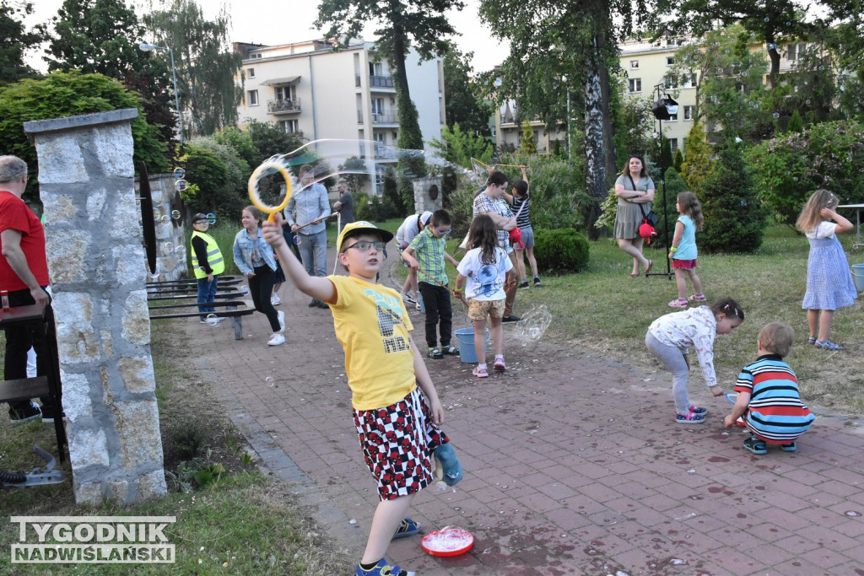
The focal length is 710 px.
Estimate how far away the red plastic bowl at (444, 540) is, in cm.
379.5
